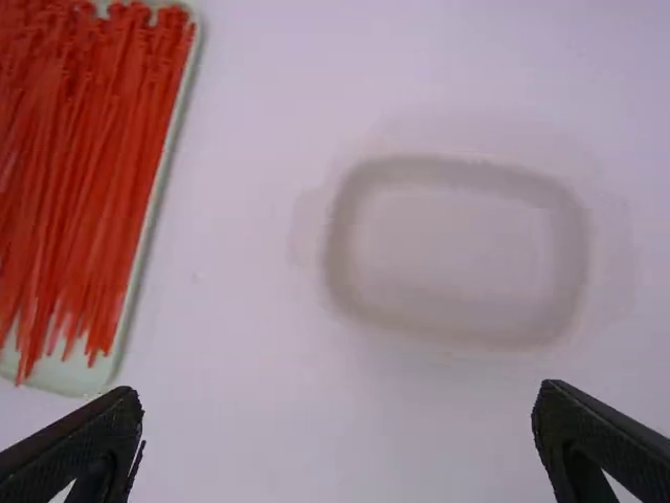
> depth from camera for the white dish located at (450, 173)
32.2 cm.
> Which is the more distant of the point at (317, 471) and the point at (141, 64)?
The point at (141, 64).
> Are the camera and the point at (518, 456) separated by more than 20 cm?
Yep.
> Range to the point at (112, 410)?
8.3 cm.
> In this picture, how far from the camera is the point at (334, 425)?
32.5 cm.
> How much distance separates the camera from the point at (262, 278)?
35.0 cm.
> need distance the point at (518, 456) to the white dish located at (450, 173)
22.0 cm.
> Checking: how far is the point at (141, 64) from the point at (317, 471)?
39.0 cm.
